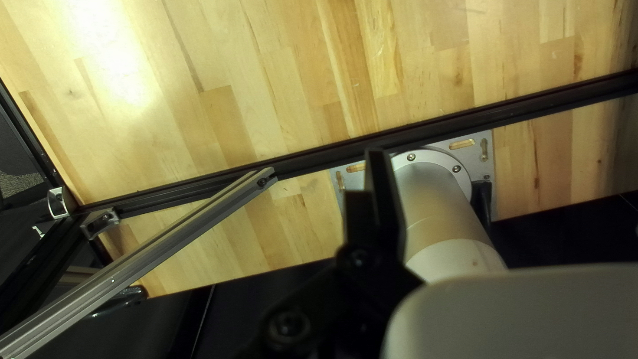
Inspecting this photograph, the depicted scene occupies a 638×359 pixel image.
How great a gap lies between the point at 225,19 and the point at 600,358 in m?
0.44

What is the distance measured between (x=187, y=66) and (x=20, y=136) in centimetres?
20.0

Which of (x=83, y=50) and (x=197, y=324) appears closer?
(x=83, y=50)

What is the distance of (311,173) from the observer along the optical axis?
52.5cm

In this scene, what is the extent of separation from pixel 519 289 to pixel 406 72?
424mm

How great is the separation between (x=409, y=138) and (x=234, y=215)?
226 mm

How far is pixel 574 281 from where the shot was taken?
0.07 m

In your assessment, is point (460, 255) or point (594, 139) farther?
point (594, 139)

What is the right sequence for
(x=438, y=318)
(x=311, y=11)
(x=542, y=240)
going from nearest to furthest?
1. (x=438, y=318)
2. (x=311, y=11)
3. (x=542, y=240)

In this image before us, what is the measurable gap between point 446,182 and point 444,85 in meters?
0.10

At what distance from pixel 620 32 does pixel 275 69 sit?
352 millimetres

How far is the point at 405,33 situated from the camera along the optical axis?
17.87 inches

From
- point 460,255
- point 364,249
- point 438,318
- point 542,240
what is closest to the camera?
point 438,318

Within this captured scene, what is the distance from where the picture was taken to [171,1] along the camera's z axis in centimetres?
43.5

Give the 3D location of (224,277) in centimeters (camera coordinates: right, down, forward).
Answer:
(-12.3, 12.8, 60.2)

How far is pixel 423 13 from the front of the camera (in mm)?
445

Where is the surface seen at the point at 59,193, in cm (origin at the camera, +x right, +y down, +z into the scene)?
(-29.4, 1.5, 52.7)

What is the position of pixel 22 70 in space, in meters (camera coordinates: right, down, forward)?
(-0.294, -0.109, 0.463)

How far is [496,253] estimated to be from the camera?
37.2cm

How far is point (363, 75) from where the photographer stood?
1.555 ft

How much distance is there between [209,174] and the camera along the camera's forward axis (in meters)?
0.53

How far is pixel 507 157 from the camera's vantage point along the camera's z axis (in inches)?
20.49

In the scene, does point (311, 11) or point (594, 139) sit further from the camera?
point (594, 139)
